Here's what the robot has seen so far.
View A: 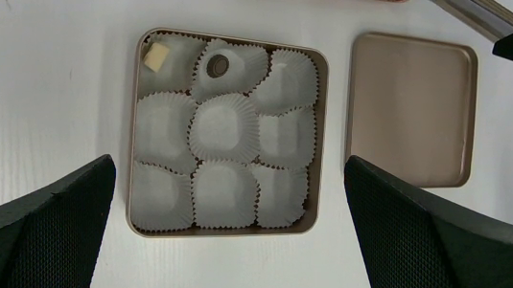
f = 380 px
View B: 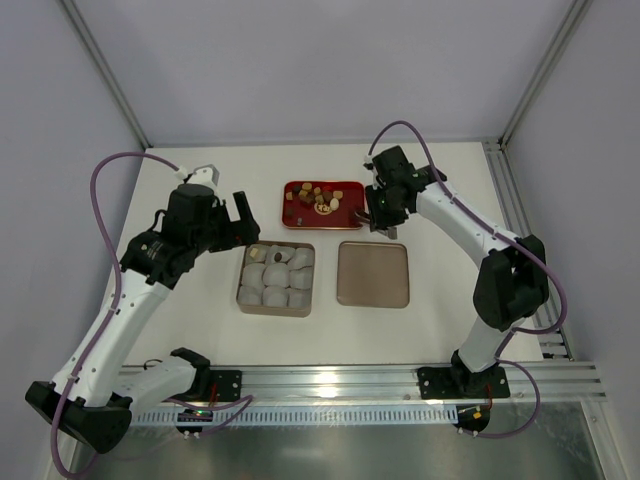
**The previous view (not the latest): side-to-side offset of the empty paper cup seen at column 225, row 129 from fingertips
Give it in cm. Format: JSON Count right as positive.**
{"right_cm": -0.7}

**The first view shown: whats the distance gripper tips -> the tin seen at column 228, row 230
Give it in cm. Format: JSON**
{"result_cm": 23.8}

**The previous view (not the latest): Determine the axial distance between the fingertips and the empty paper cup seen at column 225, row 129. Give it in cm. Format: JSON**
{"result_cm": 15.7}

